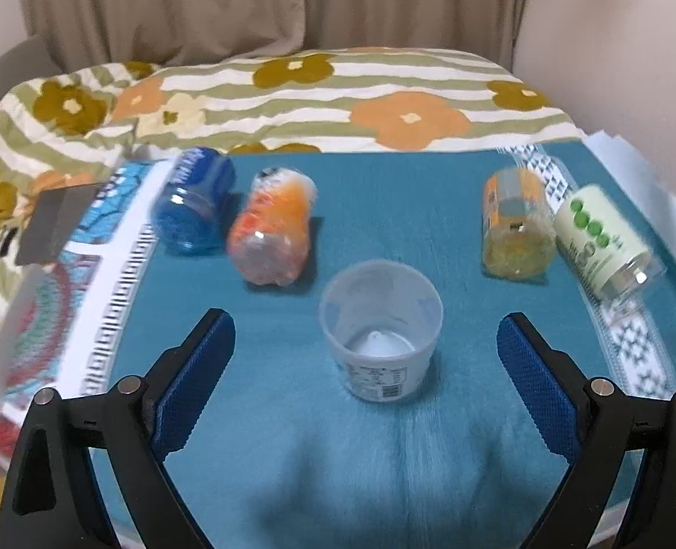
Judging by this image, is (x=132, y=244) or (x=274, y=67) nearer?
(x=132, y=244)

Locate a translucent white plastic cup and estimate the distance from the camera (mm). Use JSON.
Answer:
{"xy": [380, 331], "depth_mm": 238}

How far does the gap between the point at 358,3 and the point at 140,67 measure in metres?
0.955

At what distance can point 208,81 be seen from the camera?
3.061 feet

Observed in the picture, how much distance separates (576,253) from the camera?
23.9 cm

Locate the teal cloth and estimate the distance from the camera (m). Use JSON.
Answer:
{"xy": [382, 458], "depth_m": 0.188}

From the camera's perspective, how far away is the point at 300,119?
2.516ft

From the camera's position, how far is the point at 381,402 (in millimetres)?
212

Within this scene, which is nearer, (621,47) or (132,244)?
(132,244)

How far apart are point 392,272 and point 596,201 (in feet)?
0.642

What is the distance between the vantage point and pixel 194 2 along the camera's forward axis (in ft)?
3.045

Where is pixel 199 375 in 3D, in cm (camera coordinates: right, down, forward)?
(-3.9, 2.9, 8.9)

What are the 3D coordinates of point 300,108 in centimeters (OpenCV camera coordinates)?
(-10.0, -41.4, 79.9)

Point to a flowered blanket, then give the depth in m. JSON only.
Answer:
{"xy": [314, 100], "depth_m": 0.819}

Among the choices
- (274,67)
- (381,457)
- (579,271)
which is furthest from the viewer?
(274,67)

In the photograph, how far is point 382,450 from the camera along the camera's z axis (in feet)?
0.629

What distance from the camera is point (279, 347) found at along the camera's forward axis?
0.240 m

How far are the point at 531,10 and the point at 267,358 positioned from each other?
4.698 feet

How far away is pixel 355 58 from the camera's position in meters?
0.946

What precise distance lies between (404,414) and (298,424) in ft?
0.218
